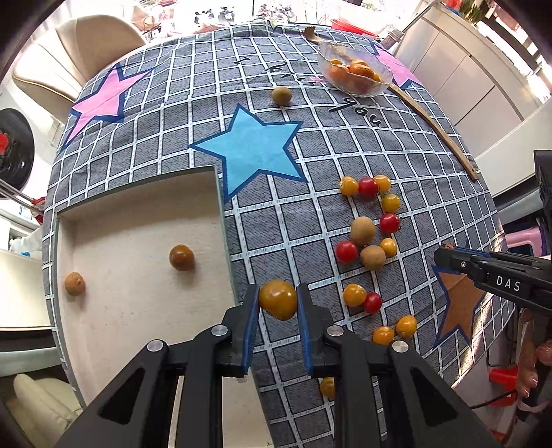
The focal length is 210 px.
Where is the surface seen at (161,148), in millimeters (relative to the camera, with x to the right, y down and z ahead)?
(-136, -102, 206)

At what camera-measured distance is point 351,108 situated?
0.814 ft

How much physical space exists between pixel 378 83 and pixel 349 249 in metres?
0.23

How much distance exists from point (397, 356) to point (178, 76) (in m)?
0.40

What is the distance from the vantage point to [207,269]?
0.18 m

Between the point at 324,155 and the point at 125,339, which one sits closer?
the point at 125,339

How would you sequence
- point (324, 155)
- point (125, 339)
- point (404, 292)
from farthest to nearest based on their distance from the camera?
point (324, 155) > point (404, 292) > point (125, 339)

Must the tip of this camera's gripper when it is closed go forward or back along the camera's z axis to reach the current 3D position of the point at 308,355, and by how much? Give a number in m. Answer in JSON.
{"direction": "back", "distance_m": 0.061}

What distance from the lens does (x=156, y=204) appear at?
187 millimetres

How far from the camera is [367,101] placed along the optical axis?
256mm

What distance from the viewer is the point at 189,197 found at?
19.3cm

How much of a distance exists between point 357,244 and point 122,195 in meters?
0.24

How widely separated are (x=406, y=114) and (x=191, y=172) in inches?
13.34

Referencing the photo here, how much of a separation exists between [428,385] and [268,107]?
29.1 cm

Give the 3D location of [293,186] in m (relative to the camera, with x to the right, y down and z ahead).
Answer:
(0.015, -0.049, 0.209)

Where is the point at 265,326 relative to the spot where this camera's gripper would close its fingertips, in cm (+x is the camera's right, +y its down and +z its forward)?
(-1.1, 4.5, 4.3)

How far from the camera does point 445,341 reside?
7.11 inches

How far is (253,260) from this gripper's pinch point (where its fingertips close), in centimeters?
6.2

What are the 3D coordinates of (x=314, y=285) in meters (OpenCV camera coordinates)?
(0.033, 0.045, 0.187)

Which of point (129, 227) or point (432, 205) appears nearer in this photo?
point (129, 227)

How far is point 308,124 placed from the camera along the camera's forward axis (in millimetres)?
232

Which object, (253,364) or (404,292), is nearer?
(253,364)

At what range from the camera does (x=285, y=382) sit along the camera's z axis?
16.1 cm

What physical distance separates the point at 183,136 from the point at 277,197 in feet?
0.45

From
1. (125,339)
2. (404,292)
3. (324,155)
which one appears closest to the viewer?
(125,339)

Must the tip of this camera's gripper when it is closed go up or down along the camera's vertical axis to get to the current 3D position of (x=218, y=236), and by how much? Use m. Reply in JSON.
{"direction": "up", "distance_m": 0.033}

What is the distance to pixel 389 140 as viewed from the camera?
24.0 cm
